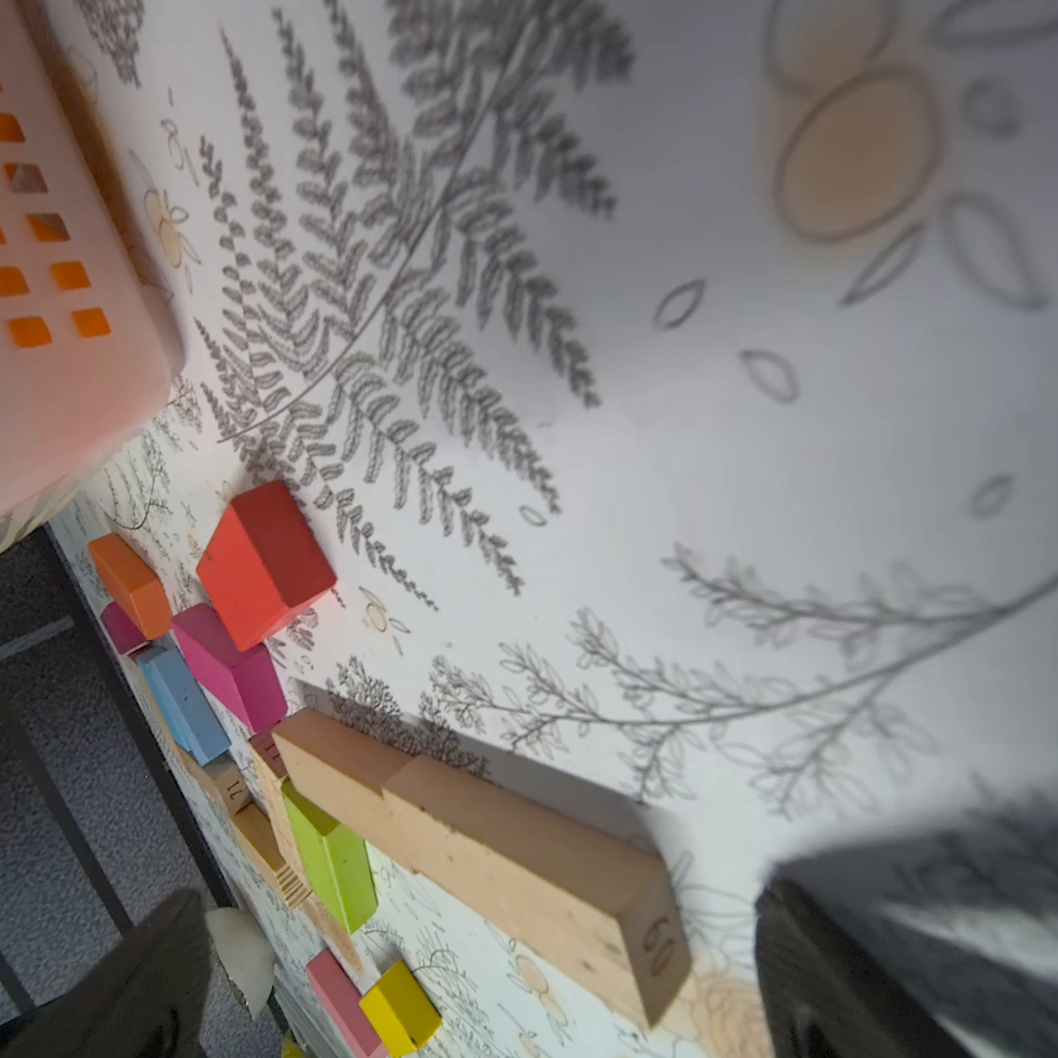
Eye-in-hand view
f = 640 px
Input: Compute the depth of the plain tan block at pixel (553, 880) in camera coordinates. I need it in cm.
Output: 11.6 centimeters.
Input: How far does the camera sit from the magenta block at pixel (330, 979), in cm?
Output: 37.5 centimeters.
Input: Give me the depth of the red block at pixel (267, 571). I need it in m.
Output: 0.158 meters.
